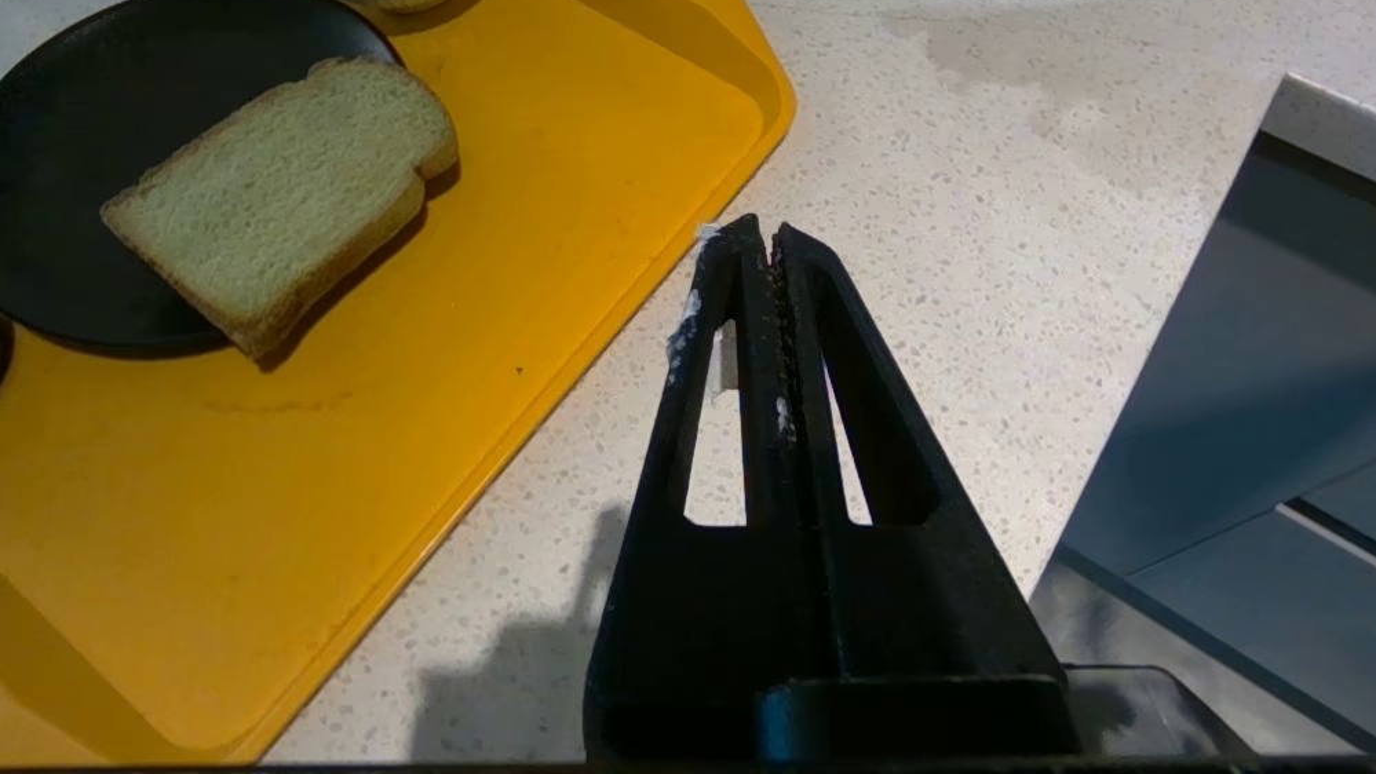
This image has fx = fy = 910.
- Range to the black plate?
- 0.434m
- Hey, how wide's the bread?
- 0.132m
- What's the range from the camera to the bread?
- 0.372m
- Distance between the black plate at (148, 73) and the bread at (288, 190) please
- 0.129m
